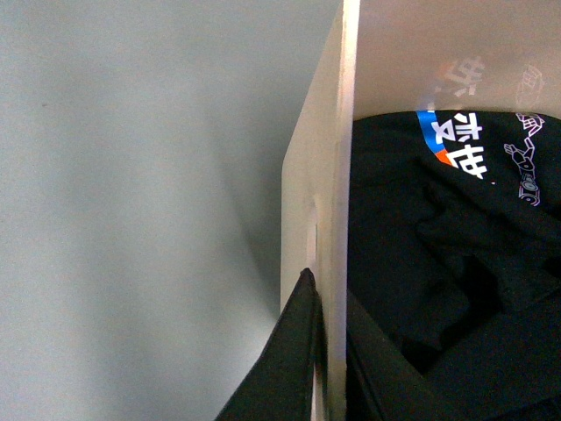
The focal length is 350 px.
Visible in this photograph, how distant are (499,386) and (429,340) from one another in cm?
5.3

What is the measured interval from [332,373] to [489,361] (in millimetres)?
230

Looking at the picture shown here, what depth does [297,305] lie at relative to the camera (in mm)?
80

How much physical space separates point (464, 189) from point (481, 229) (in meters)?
0.034

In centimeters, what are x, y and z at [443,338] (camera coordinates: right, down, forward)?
(11.9, 8.9, 25.2)

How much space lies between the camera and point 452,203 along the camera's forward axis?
0.914 ft

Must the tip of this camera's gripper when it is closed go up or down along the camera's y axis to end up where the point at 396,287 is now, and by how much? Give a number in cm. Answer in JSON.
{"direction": "down", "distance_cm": 3.5}

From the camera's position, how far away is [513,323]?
251mm

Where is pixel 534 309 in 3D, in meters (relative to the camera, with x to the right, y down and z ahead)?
(0.186, 0.069, 0.254)

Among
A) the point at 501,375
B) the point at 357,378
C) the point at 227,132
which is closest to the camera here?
the point at 357,378

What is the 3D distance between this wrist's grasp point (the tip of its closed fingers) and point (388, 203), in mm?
200

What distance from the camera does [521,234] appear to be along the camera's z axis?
0.886 feet

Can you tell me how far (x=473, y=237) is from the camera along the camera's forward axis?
0.269 m

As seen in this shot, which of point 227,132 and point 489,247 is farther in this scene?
point 227,132

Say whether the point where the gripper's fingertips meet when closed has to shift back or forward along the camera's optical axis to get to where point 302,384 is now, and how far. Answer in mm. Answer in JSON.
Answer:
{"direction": "back", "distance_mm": 41}

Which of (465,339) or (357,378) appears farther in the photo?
(465,339)

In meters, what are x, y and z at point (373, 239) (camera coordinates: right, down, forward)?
(0.073, 0.018, 0.274)

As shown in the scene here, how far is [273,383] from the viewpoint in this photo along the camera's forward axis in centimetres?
6.1

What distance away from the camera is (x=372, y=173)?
274mm

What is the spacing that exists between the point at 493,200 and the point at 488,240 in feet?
0.105

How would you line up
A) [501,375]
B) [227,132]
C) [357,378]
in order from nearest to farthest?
[357,378]
[501,375]
[227,132]

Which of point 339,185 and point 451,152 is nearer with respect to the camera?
point 339,185

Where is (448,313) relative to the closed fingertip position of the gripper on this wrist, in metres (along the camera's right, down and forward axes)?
(0.114, 0.054, 0.154)

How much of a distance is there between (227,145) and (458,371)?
0.937 feet

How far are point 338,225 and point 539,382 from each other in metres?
0.263

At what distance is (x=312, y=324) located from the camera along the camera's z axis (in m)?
0.075

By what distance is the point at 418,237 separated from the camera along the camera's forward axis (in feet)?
0.901
